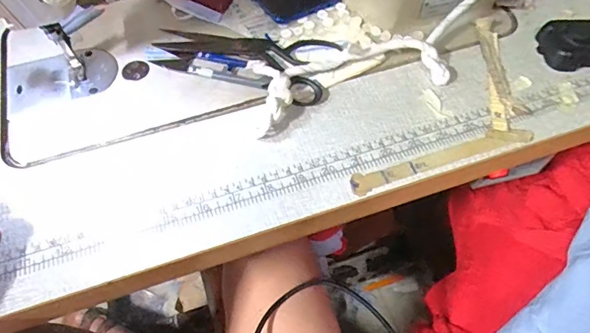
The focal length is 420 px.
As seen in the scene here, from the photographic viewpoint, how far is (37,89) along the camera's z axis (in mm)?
381

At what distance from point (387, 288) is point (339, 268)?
0.135 meters

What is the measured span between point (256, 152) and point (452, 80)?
18.8 centimetres

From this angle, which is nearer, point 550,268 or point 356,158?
point 356,158

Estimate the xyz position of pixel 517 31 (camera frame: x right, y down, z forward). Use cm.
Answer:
(21.3, -12.9, 40.6)

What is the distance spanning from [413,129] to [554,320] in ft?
0.706

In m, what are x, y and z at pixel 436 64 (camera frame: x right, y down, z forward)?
(0.124, -0.090, 0.373)

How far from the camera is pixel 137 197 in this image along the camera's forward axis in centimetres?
32.5

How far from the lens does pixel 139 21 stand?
1.380 feet

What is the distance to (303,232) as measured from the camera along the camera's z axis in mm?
336

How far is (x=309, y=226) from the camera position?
0.330 m

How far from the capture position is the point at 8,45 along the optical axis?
0.413m

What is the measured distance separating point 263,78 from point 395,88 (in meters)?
0.117

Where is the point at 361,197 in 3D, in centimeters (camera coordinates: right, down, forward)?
(5.1, 2.4, 32.1)

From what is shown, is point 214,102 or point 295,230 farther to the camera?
point 214,102

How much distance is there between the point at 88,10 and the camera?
42.8 cm

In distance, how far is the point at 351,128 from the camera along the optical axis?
13.94 inches

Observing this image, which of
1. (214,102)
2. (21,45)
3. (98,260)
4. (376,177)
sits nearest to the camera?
(98,260)

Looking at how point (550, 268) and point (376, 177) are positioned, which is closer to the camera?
point (376, 177)

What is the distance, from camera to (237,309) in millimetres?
461

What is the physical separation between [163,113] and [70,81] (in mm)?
98

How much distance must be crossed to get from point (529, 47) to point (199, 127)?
313mm

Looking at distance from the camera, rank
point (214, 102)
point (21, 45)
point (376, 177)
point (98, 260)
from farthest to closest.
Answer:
1. point (21, 45)
2. point (214, 102)
3. point (376, 177)
4. point (98, 260)
